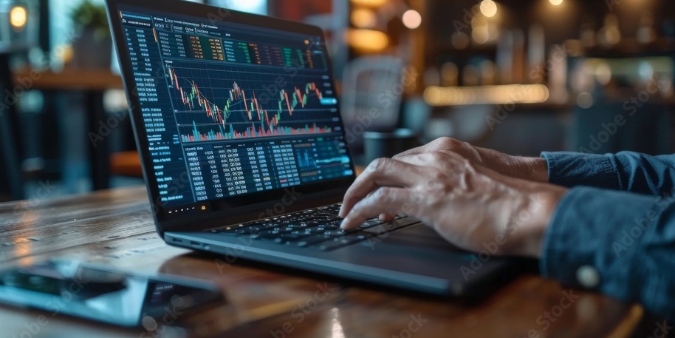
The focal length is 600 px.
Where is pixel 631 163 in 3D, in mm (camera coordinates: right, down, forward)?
(371, -7, 759)

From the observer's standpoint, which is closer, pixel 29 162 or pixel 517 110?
pixel 29 162

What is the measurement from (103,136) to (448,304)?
2.15 m

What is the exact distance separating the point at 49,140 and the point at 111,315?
10.0 feet

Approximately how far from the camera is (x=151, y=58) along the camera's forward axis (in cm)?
63

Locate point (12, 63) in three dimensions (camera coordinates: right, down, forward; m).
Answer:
(-1.14, -0.37, 2.07)

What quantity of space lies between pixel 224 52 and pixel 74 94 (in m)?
1.99

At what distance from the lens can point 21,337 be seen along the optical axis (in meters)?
0.33

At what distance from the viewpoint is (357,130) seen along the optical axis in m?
2.90

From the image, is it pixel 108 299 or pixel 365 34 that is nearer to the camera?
pixel 108 299

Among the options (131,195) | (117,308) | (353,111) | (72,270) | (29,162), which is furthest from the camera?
(353,111)

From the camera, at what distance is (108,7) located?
2.00 ft

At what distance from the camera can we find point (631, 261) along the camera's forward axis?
41 cm

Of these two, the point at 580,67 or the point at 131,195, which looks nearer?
the point at 131,195

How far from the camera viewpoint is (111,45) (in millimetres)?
2545

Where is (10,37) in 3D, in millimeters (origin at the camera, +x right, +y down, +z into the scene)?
(-1211, -487, 2183)

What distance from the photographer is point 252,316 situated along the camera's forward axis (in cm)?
37

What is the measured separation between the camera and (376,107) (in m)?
4.16

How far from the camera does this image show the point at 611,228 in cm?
43

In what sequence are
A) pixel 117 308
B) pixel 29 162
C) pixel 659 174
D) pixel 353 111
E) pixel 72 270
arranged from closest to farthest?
1. pixel 117 308
2. pixel 72 270
3. pixel 659 174
4. pixel 29 162
5. pixel 353 111

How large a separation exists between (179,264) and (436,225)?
217 millimetres

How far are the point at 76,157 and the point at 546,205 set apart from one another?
2671 millimetres

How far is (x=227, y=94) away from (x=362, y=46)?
17.4 ft
